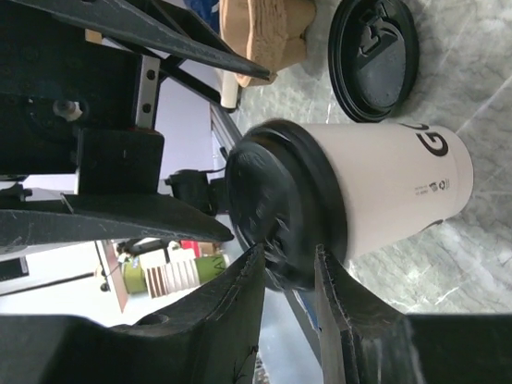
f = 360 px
The black lid at [372, 37] lies roughly nineteen centimetres from the fingertips.
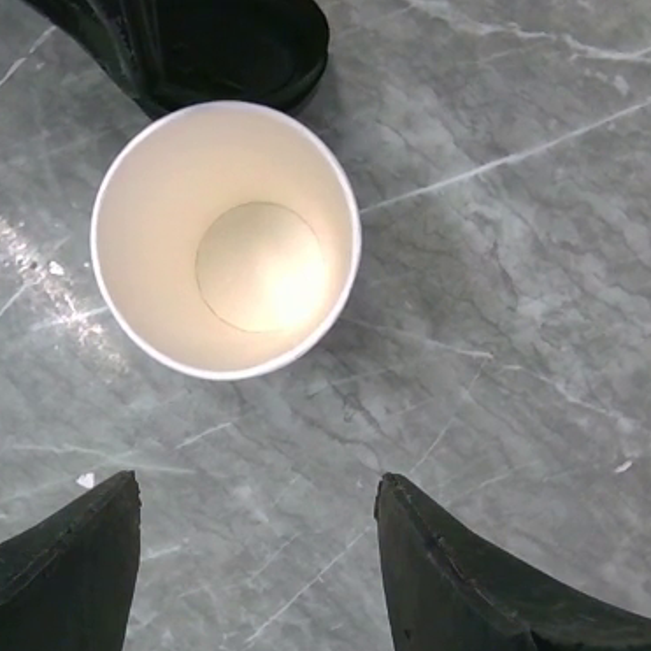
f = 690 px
The white paper cup lies roughly twenty centimetres from the fingertips.
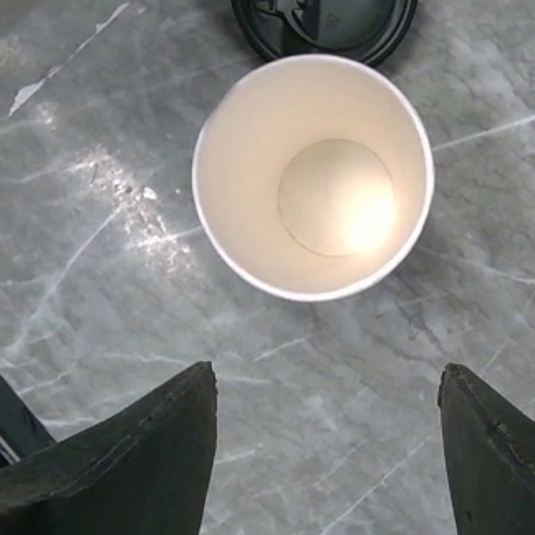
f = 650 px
The white paper cup lies roughly twenty-one centimetres from the fingertips.
